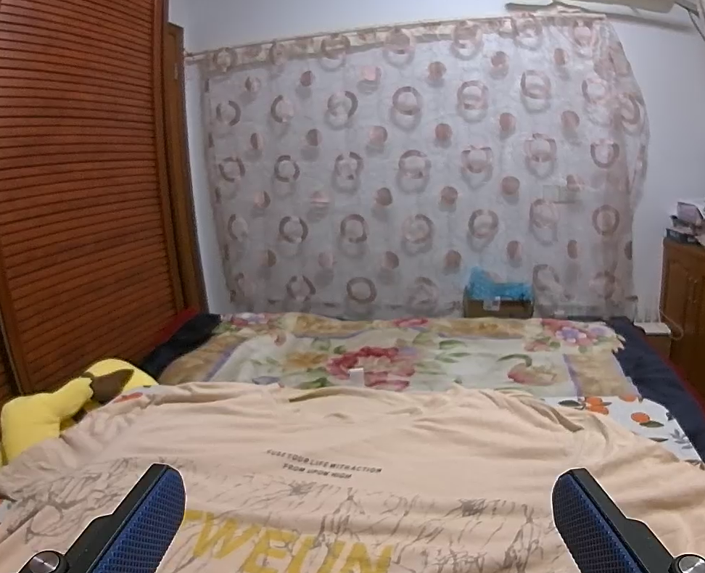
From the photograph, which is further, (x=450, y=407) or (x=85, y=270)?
(x=85, y=270)

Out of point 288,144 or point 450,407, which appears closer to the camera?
point 450,407

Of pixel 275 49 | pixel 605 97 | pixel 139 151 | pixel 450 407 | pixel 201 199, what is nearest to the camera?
pixel 450 407

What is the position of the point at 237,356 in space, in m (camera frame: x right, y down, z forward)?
(-0.343, 0.203, 1.291)

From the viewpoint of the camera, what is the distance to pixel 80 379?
0.67 metres

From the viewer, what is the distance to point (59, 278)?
95.4cm

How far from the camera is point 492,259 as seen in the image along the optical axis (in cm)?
213.9

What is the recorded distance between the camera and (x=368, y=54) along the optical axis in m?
2.06

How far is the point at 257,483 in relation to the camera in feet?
1.15

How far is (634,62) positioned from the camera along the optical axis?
1.73 m

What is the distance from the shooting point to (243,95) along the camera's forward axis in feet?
7.32

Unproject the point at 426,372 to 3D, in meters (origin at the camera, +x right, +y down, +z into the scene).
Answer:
(0.203, 0.233, 1.196)

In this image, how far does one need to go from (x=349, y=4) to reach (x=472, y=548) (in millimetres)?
2424

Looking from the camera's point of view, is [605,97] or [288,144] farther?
[288,144]

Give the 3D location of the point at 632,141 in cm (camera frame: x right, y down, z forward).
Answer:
(135.8, -75.9, 181.5)

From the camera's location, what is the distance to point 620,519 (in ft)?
0.24

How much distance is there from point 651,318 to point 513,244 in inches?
34.14

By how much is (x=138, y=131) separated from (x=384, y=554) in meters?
1.39

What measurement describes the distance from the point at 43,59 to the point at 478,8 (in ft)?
6.28

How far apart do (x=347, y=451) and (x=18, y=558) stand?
12.57 inches

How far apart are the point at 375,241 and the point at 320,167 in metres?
0.48

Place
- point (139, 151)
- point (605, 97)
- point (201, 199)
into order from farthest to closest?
point (201, 199), point (605, 97), point (139, 151)

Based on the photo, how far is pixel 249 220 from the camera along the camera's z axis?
2.39 meters
